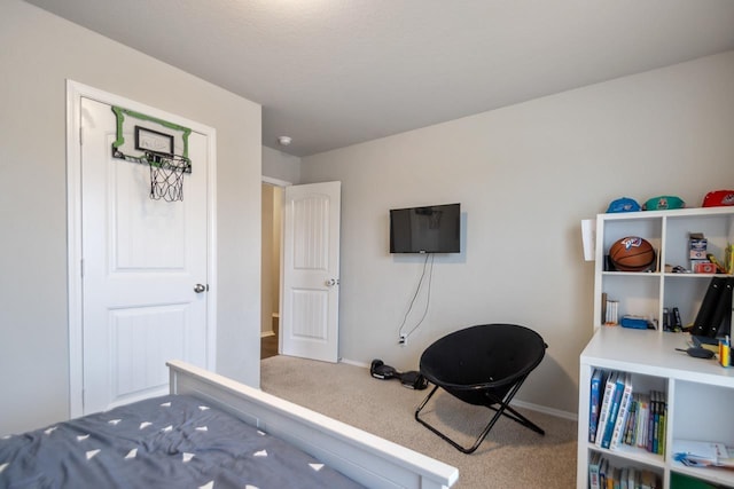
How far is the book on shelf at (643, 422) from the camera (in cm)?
148.3
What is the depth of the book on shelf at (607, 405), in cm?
150.6
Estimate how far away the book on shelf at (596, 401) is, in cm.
152.7
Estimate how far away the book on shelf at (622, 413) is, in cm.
148.7
